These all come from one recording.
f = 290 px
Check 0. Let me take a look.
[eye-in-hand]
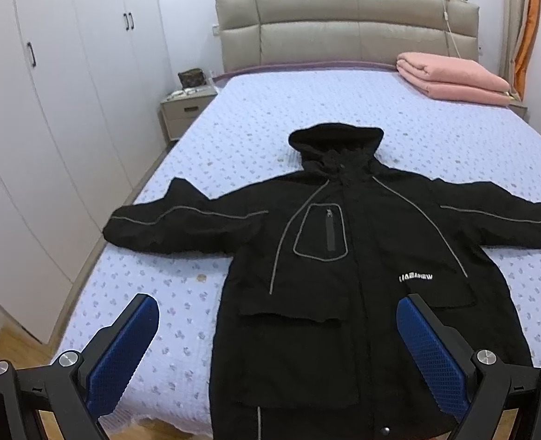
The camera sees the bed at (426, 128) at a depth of 96.1 cm.
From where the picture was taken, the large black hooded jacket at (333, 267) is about 53.7 cm away.
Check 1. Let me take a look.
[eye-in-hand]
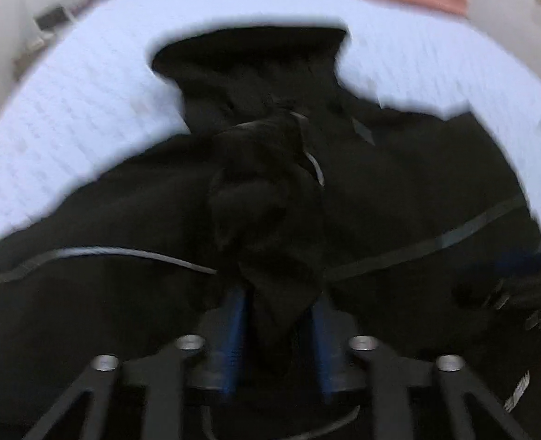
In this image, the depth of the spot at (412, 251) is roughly 21.0 cm.
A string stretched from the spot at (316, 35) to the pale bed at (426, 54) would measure 32.3 cm.
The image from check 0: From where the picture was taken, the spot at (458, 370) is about 6.3 cm away.
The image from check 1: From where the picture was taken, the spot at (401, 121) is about 29.1 cm away.
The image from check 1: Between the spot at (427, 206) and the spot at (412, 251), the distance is 4.8 cm.
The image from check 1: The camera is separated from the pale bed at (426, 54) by 47.8 cm.
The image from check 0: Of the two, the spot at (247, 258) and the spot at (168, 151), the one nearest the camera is the spot at (247, 258).
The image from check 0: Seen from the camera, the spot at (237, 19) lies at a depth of 159.8 cm.
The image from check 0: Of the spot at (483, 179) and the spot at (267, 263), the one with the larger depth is the spot at (483, 179).
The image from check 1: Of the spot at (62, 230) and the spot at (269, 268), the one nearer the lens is the spot at (269, 268).
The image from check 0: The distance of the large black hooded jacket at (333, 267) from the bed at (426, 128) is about 78.5 cm.
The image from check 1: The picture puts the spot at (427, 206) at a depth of 22.6 cm.
